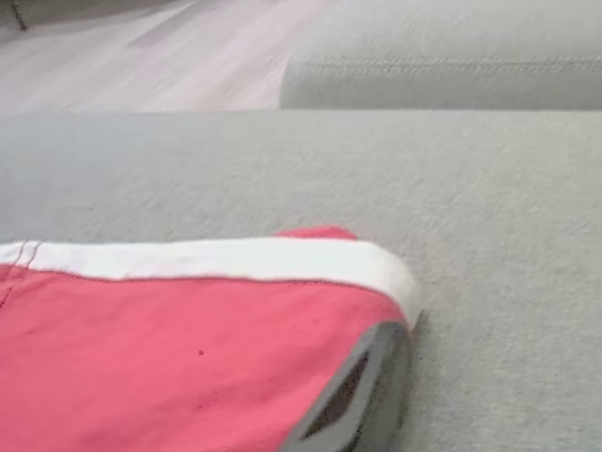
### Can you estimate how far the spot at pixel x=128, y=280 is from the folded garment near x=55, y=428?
They're about 65 mm apart.

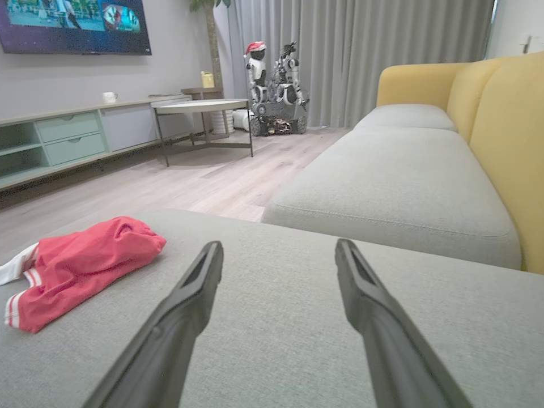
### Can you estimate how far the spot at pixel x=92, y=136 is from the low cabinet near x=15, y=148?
They're about 486 mm apart.

